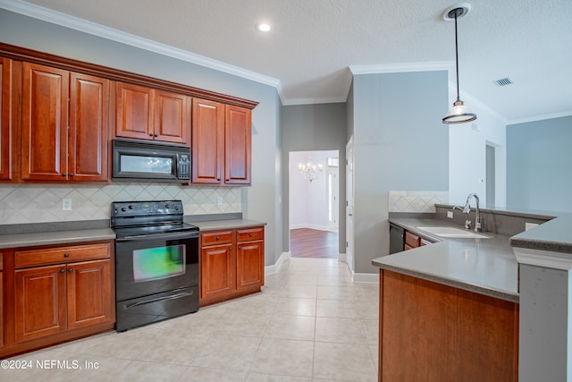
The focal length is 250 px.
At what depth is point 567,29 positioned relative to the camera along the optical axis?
2.60 metres

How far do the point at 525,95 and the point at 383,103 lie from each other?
10.1 feet

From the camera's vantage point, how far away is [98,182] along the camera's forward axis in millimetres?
2412

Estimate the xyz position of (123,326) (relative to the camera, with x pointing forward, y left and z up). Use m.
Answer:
(2.27, 1.50, -1.25)

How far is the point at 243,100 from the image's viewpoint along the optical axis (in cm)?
323

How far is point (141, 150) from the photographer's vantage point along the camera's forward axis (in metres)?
2.60

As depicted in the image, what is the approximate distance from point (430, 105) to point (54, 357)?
4847 millimetres

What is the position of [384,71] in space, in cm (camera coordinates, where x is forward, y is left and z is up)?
(349, -140, 170)

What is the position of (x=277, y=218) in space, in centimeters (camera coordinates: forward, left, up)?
(421, 15, -47)

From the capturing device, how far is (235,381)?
170cm

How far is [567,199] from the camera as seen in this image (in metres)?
5.12

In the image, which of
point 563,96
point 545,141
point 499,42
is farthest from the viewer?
point 545,141

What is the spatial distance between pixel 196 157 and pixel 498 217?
123 inches

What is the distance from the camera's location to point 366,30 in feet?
8.79

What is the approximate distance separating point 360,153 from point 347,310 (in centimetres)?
209

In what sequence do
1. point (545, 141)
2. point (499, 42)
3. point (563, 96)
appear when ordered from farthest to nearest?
point (545, 141) > point (563, 96) > point (499, 42)

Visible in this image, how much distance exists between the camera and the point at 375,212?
3.55 m

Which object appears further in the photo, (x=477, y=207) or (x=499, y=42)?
(x=499, y=42)

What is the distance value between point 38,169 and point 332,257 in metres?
4.50

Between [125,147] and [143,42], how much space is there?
1327mm

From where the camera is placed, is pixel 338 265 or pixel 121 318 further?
pixel 338 265

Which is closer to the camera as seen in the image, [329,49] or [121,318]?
[121,318]

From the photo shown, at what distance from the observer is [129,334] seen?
7.41ft
